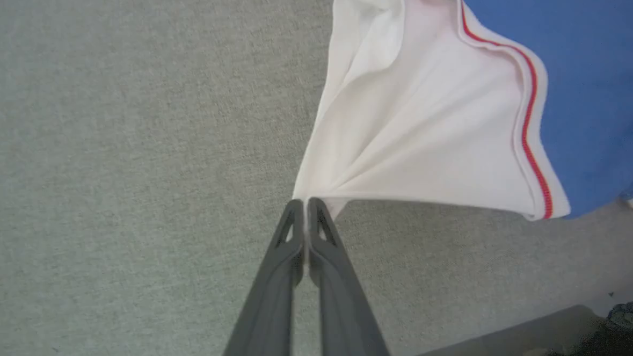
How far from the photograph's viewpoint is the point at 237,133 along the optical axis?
0.490ft

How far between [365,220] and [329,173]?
0.127ft

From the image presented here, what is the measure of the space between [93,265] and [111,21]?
0.151 metres

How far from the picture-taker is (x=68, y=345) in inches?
5.24

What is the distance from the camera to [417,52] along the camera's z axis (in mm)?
149

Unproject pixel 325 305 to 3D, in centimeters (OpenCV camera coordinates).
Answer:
(0.2, 3.2, 6.5)

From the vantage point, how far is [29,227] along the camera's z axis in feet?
0.461

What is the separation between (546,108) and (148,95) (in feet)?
0.773

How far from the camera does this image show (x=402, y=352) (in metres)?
0.142

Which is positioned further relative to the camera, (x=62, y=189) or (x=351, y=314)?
(x=62, y=189)

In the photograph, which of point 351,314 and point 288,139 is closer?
point 351,314

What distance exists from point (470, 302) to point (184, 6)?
250 millimetres

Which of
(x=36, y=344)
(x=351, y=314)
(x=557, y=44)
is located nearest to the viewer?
(x=351, y=314)

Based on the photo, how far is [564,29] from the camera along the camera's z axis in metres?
0.162

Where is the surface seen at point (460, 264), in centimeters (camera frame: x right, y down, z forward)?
(8.2, 5.0, 14.7)

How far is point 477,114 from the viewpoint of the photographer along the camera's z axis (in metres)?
0.147

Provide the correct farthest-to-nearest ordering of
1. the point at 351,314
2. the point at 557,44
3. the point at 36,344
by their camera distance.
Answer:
the point at 557,44
the point at 36,344
the point at 351,314

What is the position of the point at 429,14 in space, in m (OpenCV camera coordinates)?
(0.067, -0.098, 0.157)

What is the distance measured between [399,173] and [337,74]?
60 millimetres

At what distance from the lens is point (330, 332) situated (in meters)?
0.059

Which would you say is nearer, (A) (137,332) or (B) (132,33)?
(A) (137,332)

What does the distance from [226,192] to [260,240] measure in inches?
1.27

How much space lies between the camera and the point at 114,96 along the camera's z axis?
6.05 inches
